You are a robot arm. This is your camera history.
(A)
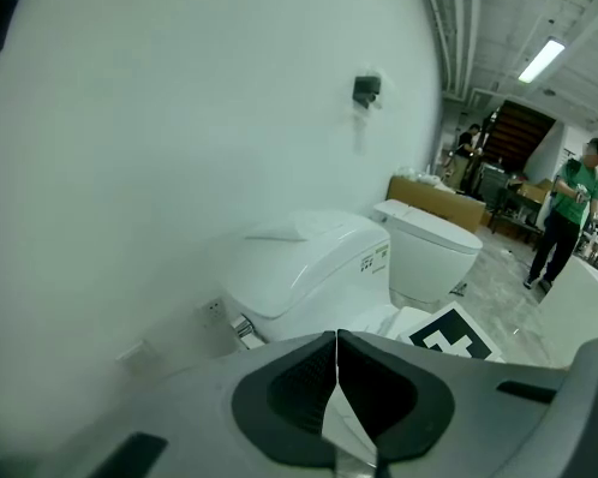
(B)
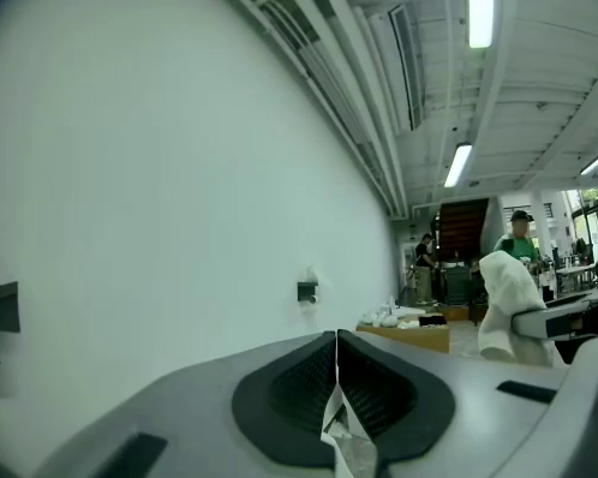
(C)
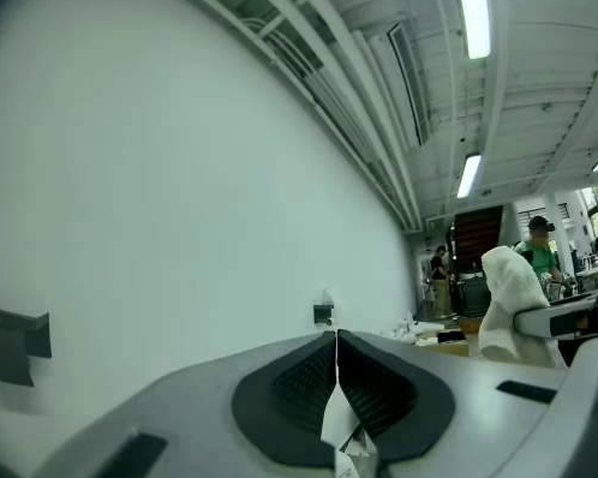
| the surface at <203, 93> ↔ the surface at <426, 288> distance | 537 centimetres |
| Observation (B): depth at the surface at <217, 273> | 58 centimetres |
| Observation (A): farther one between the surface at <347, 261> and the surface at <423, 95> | The surface at <423, 95> |
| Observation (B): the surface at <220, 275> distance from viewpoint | 59 centimetres |
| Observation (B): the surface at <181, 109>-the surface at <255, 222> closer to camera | The surface at <181, 109> |
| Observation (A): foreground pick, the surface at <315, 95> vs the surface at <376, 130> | The surface at <315, 95> |
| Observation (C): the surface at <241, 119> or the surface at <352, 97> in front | The surface at <241, 119> |
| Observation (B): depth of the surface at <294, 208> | 97 centimetres |
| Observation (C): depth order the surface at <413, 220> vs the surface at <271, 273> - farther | The surface at <413, 220> |
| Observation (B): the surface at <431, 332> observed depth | 113 centimetres |
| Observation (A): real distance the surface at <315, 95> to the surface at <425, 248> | 89 centimetres |
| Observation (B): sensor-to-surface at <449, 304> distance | 293 centimetres |
